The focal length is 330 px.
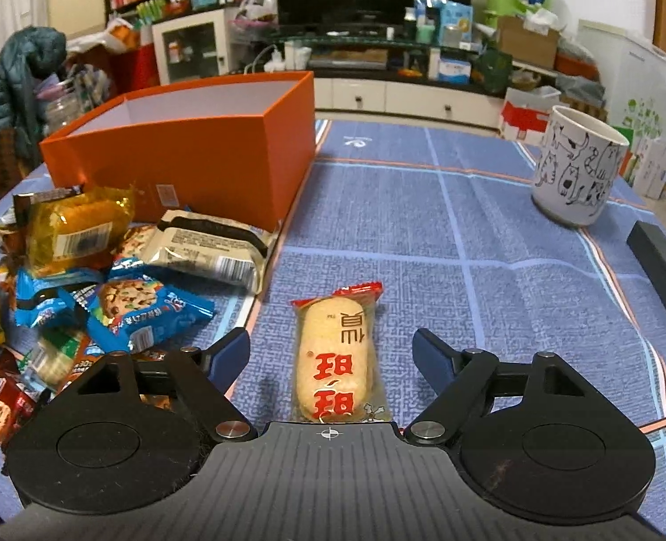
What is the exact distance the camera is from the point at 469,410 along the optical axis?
0.213ft

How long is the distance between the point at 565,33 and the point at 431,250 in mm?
1892

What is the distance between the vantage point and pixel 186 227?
227 millimetres

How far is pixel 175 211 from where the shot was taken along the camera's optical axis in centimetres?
24.2

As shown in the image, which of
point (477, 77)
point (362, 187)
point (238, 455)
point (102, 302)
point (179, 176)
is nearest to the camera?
point (238, 455)

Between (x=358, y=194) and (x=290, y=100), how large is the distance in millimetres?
113

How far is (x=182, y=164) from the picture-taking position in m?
0.242

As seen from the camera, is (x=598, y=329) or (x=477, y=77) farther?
(x=477, y=77)

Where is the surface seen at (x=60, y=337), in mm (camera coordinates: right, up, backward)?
(-189, -49, -168)

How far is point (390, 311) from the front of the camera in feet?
0.712

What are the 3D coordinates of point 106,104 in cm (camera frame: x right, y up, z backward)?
(-31.3, 22.3, -33.3)

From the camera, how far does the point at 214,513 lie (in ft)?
0.123

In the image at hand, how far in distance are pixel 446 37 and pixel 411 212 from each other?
4.472ft

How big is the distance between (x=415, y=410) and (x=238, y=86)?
15.02 inches

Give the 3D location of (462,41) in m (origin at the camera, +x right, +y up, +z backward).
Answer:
(0.584, 1.022, -1.139)

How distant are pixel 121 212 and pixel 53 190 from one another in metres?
0.082

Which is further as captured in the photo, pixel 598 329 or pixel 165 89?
pixel 165 89

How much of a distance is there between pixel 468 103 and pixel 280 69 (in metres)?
0.889

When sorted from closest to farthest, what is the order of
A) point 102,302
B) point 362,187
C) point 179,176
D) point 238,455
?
point 238,455, point 102,302, point 179,176, point 362,187

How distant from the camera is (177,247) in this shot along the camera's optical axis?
0.211 metres

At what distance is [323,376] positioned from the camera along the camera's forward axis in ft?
0.518

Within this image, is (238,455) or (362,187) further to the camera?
(362,187)

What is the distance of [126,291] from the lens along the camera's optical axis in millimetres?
176
